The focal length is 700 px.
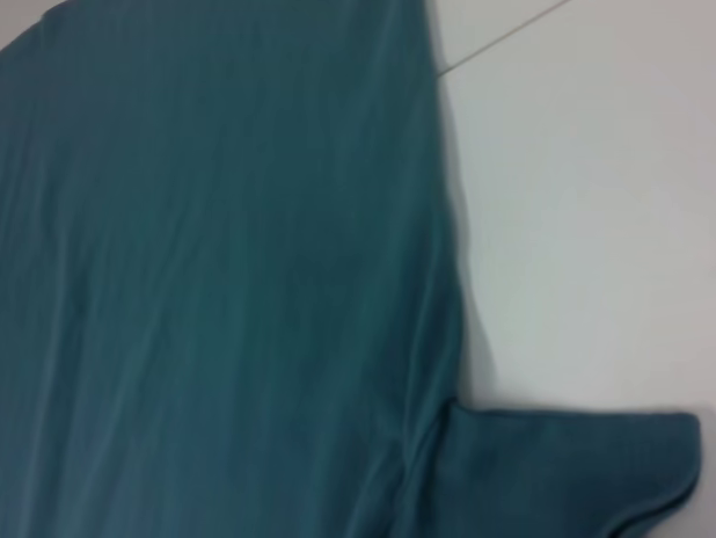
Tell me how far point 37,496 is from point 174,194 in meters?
0.17

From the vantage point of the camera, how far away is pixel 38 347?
419mm

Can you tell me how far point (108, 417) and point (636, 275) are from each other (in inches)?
10.24

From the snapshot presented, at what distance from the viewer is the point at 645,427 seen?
20.7cm

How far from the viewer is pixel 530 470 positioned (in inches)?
8.72

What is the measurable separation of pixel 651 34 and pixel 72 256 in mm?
346

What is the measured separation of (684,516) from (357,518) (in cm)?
10.8

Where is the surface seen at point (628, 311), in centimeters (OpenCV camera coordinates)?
(8.7, 1.4, 22.7)

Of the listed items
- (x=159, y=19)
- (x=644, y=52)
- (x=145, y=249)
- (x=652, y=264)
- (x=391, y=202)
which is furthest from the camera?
(x=159, y=19)

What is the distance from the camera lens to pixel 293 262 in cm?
32.4

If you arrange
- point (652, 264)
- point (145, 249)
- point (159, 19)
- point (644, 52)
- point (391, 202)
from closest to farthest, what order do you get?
point (652, 264), point (644, 52), point (391, 202), point (145, 249), point (159, 19)

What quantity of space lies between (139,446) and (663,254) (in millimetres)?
244

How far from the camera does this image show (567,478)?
21.4cm

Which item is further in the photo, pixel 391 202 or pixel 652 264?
pixel 391 202

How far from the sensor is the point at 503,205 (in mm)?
271

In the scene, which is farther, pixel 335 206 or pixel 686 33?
pixel 335 206

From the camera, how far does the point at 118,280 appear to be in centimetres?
40.1

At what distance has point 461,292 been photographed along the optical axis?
0.869 feet

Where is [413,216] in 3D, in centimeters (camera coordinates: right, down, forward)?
(2.3, -2.2, 29.4)

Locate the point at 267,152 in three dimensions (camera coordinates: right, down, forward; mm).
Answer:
(-48, -61, 371)

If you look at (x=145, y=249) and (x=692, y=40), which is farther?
(x=145, y=249)

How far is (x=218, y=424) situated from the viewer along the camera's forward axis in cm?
31.0

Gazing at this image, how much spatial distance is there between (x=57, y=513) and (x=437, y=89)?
0.27m
